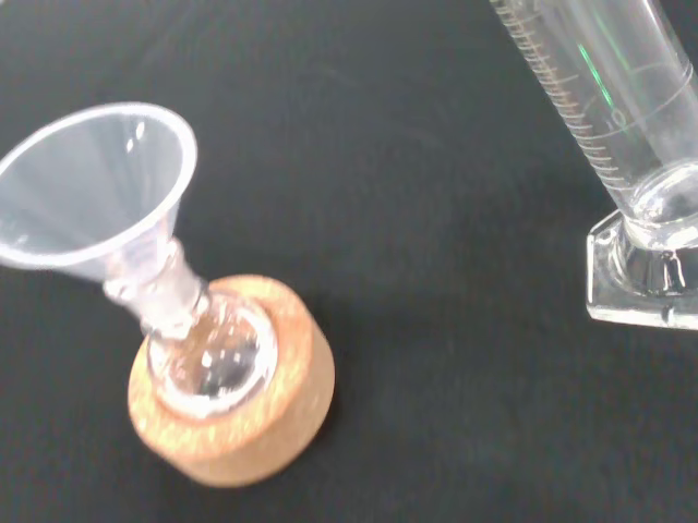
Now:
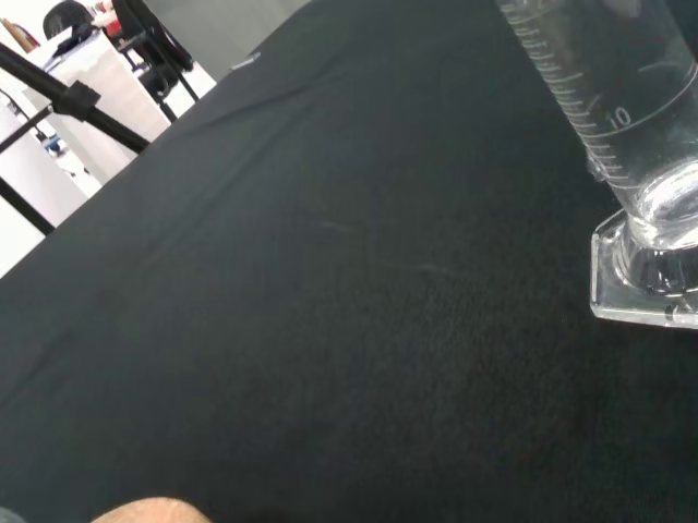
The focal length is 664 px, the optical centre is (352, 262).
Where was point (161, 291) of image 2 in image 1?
[175, 103]
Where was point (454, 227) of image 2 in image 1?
[448, 112]
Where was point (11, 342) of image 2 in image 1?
[13, 118]
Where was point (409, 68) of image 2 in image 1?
out of view
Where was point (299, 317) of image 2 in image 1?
[318, 161]
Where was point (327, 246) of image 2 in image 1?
[338, 101]
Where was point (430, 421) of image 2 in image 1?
[426, 259]
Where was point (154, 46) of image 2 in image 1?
out of view
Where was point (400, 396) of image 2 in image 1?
[405, 238]
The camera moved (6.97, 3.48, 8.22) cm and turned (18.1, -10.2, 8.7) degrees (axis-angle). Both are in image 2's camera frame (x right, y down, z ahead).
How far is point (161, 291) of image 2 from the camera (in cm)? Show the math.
Same point in image 1: (175, 103)
Lens distortion: small
Corrected for the turn = (175, 103) rotated by (-18.1, 10.2, -8.7) degrees = (295, 335)
Parallax in x = 295 − 161 = 134 px
Pixels from centre = 295 − 352 = -57 px
Depth = (focal length × move right − pixels from centre × move ahead) / parallax = (664 × 6.97 − (-57) × 8.22) / 134 = (4628.08 − (-468.54)) / 134 = 5096.62 / 134 = 38.0 cm
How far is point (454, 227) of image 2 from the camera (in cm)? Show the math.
Same point in image 1: (448, 112)
Lens distortion: small
Corrected for the turn = (448, 112) rotated by (-18.1, 10.2, -8.7) degrees = (561, 300)
Parallax in x = 561 − 454 = 107 px
Pixels from centre = 561 − 352 = 209 px
Depth = (focal length × move right − pixels from centre × move ahead) / parallax = (664 × 6.97 − 209 × 8.22) / 107 = (4628.08 − 1717.98) / 107 = 2910.1 / 107 = 27.2 cm
